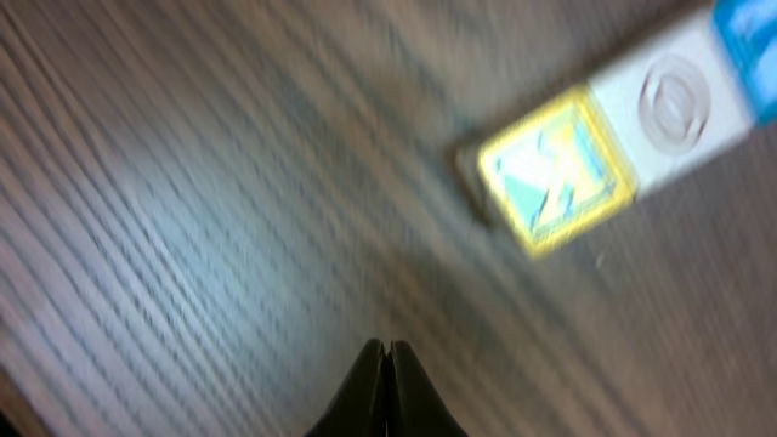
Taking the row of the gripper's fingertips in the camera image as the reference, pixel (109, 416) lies below it.
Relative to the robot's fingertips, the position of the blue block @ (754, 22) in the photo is higher.
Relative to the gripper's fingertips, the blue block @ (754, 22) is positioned 8 cm to the right, 7 cm up and 3 cm forward.
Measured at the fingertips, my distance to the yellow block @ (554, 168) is 6 cm.
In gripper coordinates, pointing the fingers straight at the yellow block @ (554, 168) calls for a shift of 4 cm to the right and 4 cm up.
